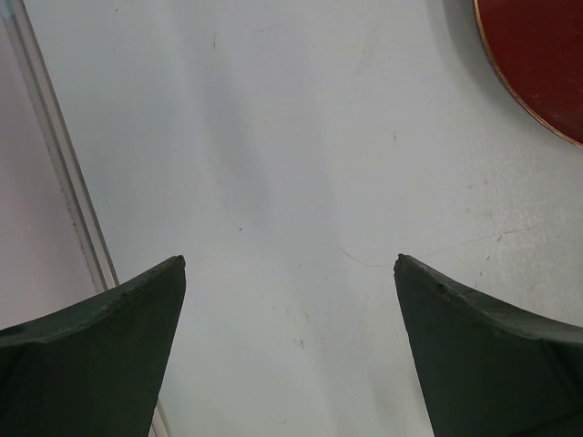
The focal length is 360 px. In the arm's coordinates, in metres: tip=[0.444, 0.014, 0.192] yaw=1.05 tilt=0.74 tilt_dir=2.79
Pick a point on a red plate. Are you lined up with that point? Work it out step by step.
Red plate: pixel (531, 36)
Where the gripper would land if lowered straight down: (322, 211)
Gap right in the image ≈ 0.160 m
Gap up in the image ≈ 0.138 m
Image right, in the arm's axes = (cos(yaw), sin(yaw)) = (cos(1.05), sin(1.05)) = (0.498, 0.867)
Image up, in the arm's axes = (-sin(yaw), cos(yaw)) = (-0.867, 0.498)
Move = gap right × image right + gap up × image up = 0.160 × (0.498, 0.867) + 0.138 × (-0.867, 0.498) = (-0.040, 0.207) m
Goal = tip + move = (0.444, 0.014) + (-0.040, 0.207) = (0.404, 0.221) m
Length of the move = √((-0.040)² + 0.207²) = 0.211 m
Lined up (within 0.02 m)? 0.211 ≥ 0.02, so no
